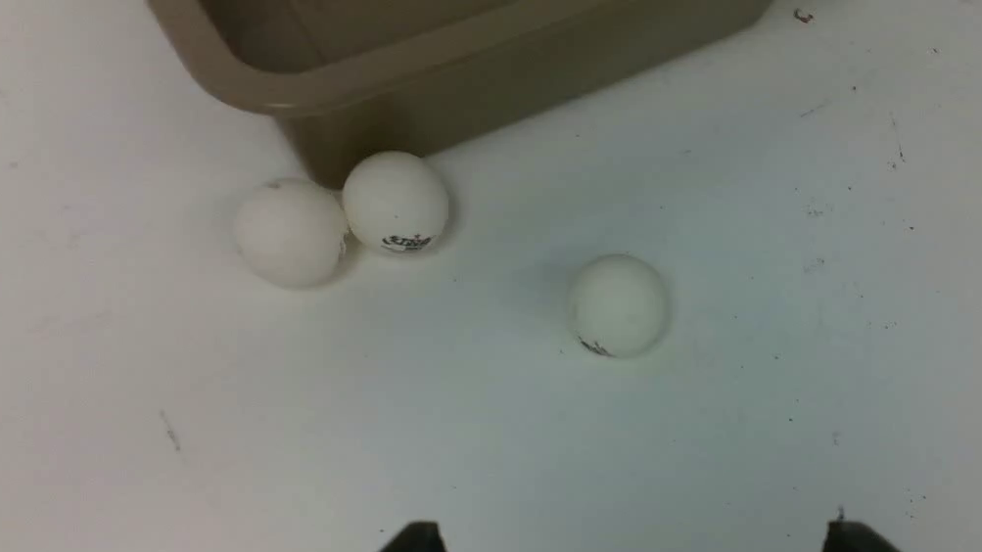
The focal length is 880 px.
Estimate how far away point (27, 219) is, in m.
0.338
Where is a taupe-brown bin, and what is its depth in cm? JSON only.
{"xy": [380, 74], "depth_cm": 28.1}
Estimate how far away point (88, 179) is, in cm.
35.0
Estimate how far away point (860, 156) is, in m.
0.427
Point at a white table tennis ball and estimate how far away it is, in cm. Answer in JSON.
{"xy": [619, 299], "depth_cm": 32.5}
